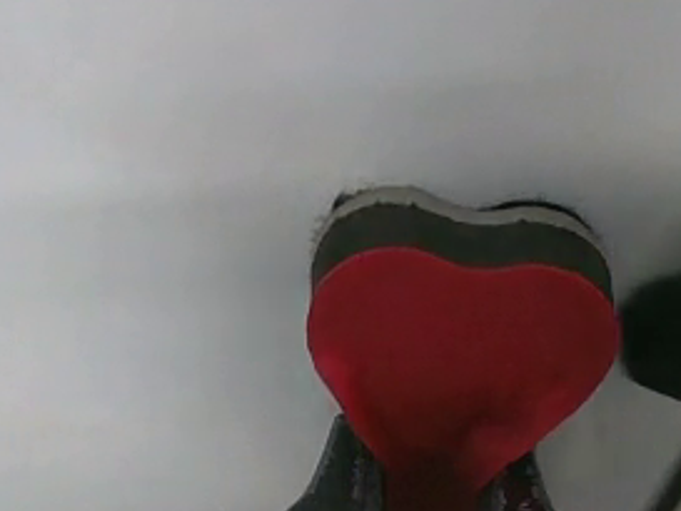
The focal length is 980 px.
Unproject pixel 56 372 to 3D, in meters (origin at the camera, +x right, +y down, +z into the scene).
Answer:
(-0.040, 0.017, 0.144)

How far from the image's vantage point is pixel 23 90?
0.125 m

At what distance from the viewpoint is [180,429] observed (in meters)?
0.149

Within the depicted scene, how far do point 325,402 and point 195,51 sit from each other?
0.055 meters

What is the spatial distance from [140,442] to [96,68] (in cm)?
5.7

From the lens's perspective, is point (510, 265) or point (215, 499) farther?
point (215, 499)

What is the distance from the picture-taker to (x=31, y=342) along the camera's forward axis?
14.2 centimetres

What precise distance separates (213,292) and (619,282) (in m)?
0.056

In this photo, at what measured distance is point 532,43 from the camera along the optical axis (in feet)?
0.373

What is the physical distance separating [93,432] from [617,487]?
8.3 centimetres

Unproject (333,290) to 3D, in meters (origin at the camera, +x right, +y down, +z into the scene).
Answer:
(-0.001, 0.004, 0.116)

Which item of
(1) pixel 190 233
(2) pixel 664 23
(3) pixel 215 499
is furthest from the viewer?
(3) pixel 215 499

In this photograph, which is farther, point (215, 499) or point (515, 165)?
point (215, 499)

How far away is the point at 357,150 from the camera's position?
0.127 metres

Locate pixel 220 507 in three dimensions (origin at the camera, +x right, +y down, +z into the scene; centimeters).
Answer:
(-1.9, 4.0, 15.7)

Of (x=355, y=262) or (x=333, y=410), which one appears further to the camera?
(x=333, y=410)

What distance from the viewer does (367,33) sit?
0.119m

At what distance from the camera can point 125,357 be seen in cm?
14.3

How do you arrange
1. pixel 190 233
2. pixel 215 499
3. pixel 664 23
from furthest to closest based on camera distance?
1. pixel 215 499
2. pixel 190 233
3. pixel 664 23

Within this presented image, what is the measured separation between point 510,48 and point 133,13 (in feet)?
0.143

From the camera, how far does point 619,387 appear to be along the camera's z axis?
14.1 cm

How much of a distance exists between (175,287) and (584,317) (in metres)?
0.057

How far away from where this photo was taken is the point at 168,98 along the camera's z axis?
0.125 metres
